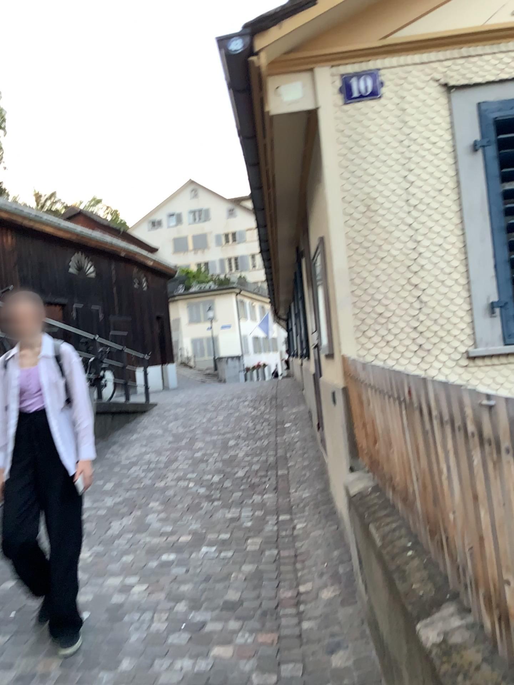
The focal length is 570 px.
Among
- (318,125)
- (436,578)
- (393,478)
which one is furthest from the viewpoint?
(318,125)

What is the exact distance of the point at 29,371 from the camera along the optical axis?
2840 mm

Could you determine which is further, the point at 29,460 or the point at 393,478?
the point at 29,460

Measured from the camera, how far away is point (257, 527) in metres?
4.13

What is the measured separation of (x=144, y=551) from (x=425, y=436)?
2962 mm

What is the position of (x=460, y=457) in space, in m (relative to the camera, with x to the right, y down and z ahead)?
(0.43, 0.26, 1.20)

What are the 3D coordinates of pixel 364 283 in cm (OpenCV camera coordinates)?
(58, -28, 305)

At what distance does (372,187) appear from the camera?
305 centimetres

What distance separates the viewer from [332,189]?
3064 millimetres

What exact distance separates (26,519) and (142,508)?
218 cm

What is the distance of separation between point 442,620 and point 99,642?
2001mm

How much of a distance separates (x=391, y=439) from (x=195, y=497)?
3.37 metres

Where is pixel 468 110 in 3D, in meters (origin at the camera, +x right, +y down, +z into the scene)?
(1.11, -1.18, 2.98)

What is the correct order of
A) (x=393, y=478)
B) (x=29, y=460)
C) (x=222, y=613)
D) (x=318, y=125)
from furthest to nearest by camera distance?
(x=318, y=125) → (x=222, y=613) → (x=29, y=460) → (x=393, y=478)

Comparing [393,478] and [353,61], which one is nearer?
[393,478]

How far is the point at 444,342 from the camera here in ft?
9.77

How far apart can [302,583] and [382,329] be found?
149cm

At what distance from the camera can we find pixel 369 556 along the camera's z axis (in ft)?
6.58

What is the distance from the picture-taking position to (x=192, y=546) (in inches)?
154

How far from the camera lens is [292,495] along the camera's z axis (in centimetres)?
480

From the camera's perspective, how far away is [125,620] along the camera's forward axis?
9.74 feet

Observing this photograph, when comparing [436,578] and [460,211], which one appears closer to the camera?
[436,578]

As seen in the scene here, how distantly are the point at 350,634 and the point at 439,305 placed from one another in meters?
1.66
